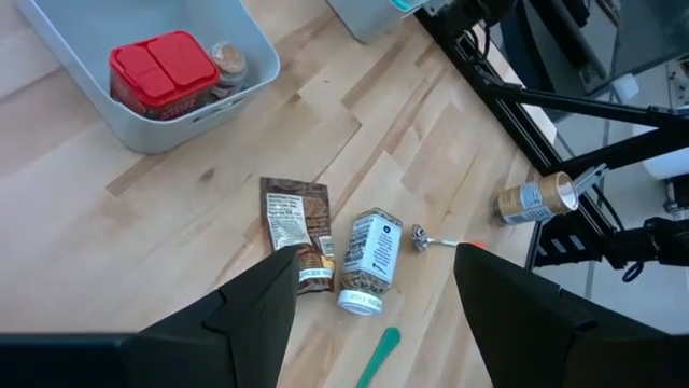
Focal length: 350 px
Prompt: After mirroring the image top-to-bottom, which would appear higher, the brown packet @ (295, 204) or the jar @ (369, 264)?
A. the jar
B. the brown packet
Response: A.

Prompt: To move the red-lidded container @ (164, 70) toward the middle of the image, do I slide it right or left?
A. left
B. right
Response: B.

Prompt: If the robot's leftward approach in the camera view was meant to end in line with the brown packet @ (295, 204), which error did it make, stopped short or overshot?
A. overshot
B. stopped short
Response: B.

